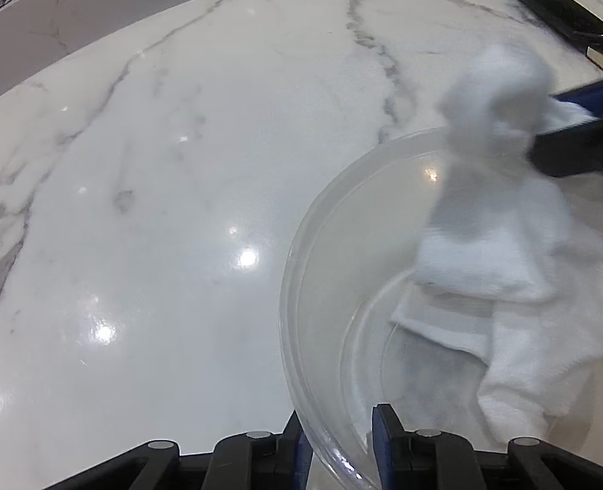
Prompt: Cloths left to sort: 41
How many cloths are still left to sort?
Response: 41 cloths

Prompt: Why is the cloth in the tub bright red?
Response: The cloth isn't red; it is white.

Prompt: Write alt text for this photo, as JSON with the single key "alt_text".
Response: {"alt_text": "White cloth in a clear round container on a marble-patterned surface, with black gripper fingers at the edge of the view."}

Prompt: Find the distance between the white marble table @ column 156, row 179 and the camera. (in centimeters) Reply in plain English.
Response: Relative to the camera, the white marble table @ column 156, row 179 sits at a depth of 27.4 cm.

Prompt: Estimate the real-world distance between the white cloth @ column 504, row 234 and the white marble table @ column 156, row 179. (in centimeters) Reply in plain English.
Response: The 3D distance between the white cloth @ column 504, row 234 and the white marble table @ column 156, row 179 comes to 21.0 cm.

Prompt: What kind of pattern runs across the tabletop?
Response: It has grey, marble-like veins.

